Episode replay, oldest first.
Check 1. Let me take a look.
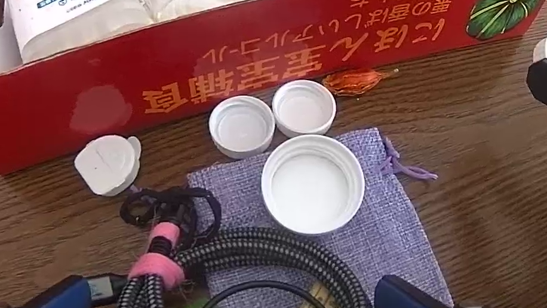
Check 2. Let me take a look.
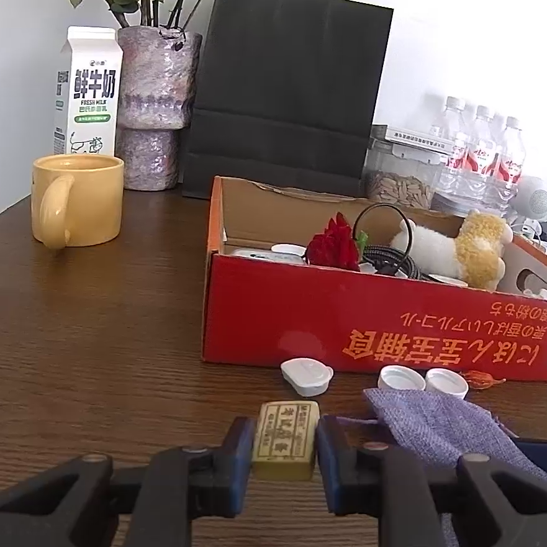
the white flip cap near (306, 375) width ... 31 mm
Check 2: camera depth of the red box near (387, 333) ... 282 mm
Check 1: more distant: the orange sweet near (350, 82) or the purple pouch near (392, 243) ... the orange sweet
